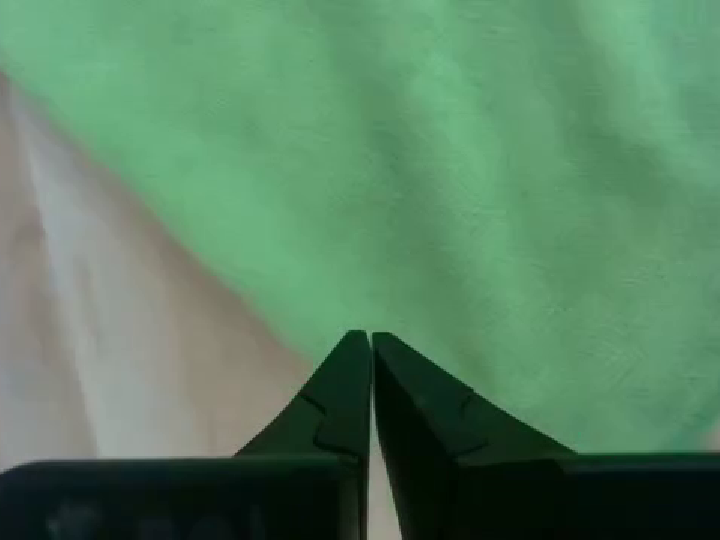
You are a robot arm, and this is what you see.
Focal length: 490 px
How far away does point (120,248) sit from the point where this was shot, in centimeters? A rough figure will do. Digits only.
16
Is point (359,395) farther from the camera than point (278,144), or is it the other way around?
point (278,144)
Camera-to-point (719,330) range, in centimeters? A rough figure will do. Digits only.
13
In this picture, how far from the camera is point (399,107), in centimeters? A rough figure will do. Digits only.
14
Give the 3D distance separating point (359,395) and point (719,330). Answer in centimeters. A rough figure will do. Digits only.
11
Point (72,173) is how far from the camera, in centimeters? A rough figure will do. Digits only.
16
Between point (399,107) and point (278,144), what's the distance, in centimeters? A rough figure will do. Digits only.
4
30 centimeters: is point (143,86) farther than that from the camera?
No
